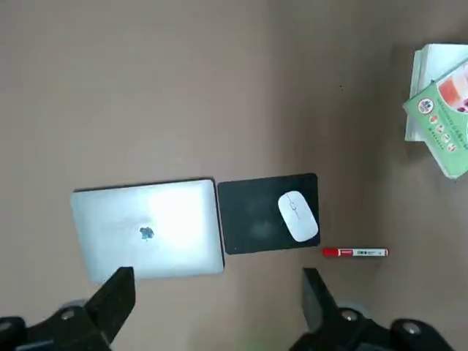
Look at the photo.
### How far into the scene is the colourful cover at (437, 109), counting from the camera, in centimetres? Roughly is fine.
51

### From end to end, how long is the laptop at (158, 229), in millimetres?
306

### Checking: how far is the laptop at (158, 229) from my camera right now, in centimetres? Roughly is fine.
61

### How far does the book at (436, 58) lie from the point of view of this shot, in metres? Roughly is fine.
0.50

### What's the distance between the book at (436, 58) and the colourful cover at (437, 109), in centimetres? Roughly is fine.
9

